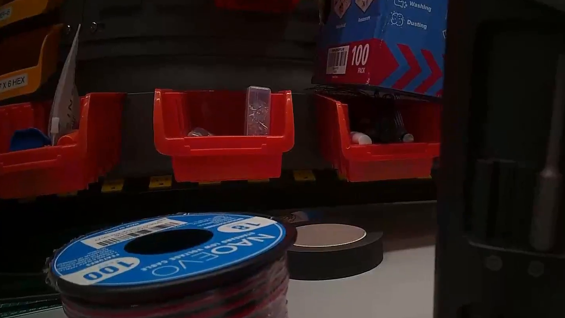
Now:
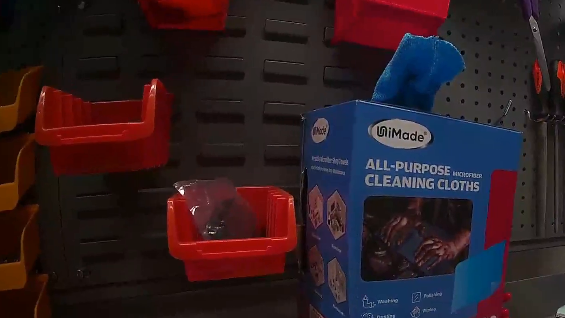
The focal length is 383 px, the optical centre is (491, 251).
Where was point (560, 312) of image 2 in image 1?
out of view
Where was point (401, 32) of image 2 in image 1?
out of view
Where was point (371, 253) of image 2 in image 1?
out of view
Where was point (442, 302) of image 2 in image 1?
hidden
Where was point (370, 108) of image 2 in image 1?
out of view
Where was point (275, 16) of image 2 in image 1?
out of view
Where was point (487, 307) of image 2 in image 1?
hidden
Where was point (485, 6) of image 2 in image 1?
out of view
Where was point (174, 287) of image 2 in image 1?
[185, 47]
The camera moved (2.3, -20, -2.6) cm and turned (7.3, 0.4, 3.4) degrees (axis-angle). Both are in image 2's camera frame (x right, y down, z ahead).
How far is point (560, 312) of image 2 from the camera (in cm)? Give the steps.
In image 1: out of view, so can't triangulate
Depth by eye ≈ 54.1 cm
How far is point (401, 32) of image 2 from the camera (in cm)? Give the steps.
In image 1: out of view, so can't triangulate
Depth by eye ≈ 43.1 cm
